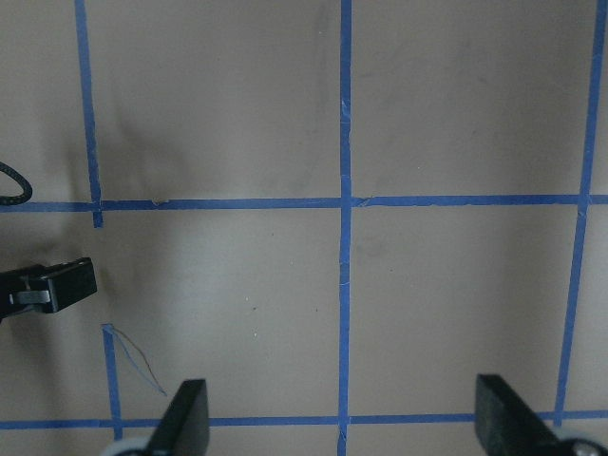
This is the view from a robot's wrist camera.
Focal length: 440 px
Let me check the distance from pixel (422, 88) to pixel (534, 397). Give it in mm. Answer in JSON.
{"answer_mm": 354}
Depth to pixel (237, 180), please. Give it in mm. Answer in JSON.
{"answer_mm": 434}
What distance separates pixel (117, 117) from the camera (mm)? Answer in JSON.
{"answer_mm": 420}
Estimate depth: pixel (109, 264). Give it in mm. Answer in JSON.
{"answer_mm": 448}
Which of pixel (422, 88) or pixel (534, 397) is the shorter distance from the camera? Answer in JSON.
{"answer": "pixel (422, 88)"}
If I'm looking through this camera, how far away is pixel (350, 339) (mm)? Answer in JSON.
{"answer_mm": 467}
